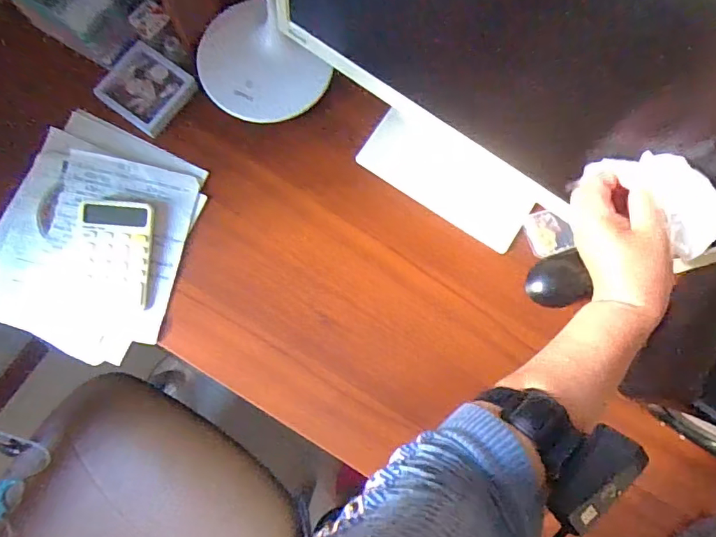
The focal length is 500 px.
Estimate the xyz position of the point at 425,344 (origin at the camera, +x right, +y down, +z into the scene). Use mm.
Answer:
(81, 90, 601)

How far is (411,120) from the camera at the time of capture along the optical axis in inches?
24.02

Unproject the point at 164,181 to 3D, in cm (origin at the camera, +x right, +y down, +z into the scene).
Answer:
(-23.6, -10.6, 61.5)

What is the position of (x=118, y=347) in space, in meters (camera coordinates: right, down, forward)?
(-0.279, 0.093, 0.588)

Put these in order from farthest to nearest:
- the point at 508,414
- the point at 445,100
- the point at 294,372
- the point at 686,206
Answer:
the point at 294,372 > the point at 445,100 > the point at 686,206 > the point at 508,414

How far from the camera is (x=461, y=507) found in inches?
11.36

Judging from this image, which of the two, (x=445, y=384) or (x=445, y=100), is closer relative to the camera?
(x=445, y=100)

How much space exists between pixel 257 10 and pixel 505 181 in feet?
1.227

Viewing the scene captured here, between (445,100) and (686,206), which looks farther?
(445,100)

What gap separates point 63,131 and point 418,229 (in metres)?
0.468

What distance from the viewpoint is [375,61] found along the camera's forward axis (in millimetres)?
539

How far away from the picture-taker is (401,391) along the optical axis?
59.3 centimetres

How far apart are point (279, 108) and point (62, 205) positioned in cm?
28.8

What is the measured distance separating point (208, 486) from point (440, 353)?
1.760 ft

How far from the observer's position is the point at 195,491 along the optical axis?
86.7 centimetres

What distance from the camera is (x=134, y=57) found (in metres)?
0.632

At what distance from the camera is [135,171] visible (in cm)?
61.7

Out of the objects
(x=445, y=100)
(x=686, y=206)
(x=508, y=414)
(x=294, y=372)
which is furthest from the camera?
(x=294, y=372)

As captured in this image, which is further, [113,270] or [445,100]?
[113,270]

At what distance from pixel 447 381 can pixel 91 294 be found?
0.427 m

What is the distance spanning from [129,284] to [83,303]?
57mm

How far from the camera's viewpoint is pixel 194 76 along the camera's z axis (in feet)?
2.095

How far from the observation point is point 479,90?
513 mm
